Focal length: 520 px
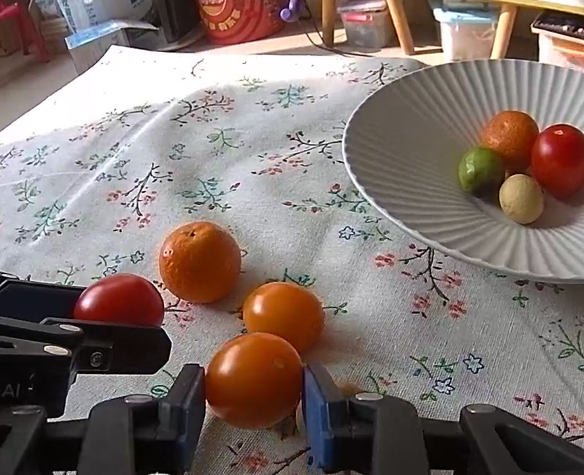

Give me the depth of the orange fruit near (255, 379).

131 mm

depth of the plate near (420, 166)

290 mm

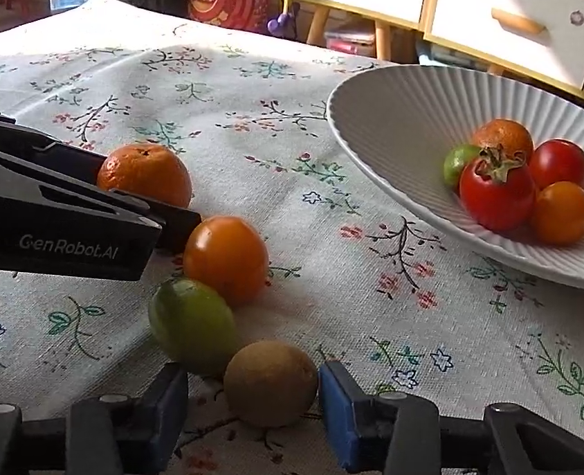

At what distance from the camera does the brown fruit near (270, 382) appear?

141 mm

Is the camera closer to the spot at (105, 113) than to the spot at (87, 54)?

yes

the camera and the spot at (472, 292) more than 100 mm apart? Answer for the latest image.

yes

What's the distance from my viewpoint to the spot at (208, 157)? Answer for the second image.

271 mm

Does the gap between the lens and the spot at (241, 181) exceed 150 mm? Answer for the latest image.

yes

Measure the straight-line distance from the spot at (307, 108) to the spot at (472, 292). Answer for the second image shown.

179 mm

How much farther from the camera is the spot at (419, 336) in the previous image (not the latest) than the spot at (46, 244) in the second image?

105 mm

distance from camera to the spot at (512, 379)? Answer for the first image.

200 mm

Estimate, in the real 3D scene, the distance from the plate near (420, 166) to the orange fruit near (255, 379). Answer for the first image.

196 mm

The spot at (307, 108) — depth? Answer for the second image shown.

336 mm

